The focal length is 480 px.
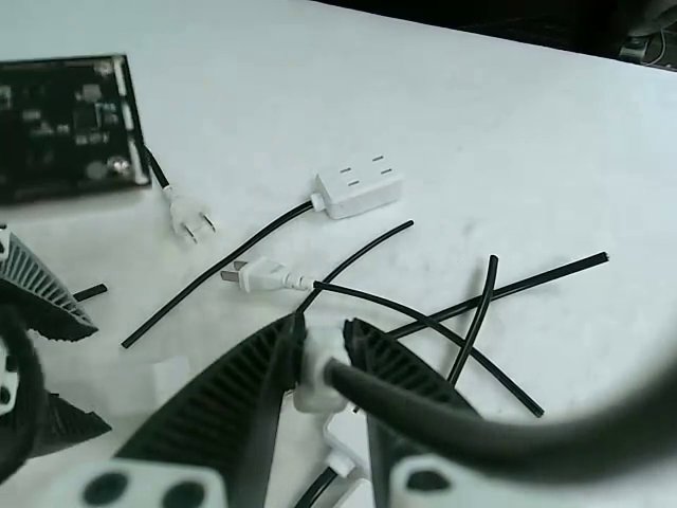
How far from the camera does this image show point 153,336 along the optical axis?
25.2 centimetres

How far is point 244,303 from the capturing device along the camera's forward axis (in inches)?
10.30

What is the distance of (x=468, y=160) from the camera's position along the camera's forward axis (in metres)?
0.323

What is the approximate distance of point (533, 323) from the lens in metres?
0.251

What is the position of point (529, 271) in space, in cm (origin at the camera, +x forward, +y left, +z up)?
(27.0, -10.2, -1.0)

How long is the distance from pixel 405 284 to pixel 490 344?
55mm

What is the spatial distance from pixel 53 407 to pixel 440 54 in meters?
0.365

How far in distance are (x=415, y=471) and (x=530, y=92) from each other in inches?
13.90

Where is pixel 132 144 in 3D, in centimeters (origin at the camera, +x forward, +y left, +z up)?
(9.7, 4.4, 2.2)

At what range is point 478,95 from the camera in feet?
1.191

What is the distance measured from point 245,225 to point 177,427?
214mm

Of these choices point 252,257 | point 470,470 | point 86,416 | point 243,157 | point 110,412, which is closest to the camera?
point 470,470

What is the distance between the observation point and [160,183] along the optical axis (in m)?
0.311

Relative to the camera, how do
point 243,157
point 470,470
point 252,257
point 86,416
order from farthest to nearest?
point 243,157 → point 252,257 → point 86,416 → point 470,470

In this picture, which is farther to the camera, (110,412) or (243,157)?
(243,157)

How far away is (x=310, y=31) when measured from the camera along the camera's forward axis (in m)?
0.421

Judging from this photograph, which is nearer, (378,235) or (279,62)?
(378,235)

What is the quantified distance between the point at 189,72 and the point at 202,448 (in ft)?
1.217

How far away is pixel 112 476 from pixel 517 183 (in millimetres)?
289

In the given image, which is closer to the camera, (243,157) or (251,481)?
(251,481)

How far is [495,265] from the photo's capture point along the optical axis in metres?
0.266

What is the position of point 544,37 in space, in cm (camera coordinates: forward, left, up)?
(63.5, -26.0, 28.7)

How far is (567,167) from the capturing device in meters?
0.317
